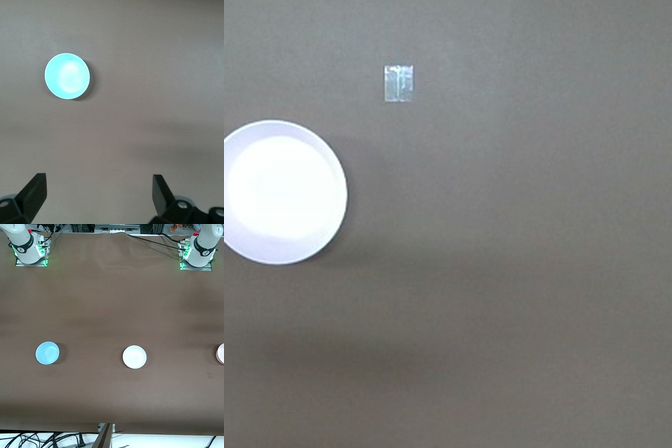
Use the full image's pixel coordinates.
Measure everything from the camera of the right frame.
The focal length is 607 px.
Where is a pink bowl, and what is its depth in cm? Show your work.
Position in the image: (274, 192)
Opposite edges: (275, 120), (275, 264)
Apparent size = 264 − 120 = 144 px
Real size ≈ 12.3 cm
Distance from the camera = focal length × real size ÷ apparent size = 607 × 12.3 ÷ 144 = 51.8 cm
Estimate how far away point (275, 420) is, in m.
0.59
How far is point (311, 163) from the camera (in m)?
0.53
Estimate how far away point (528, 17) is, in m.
0.51
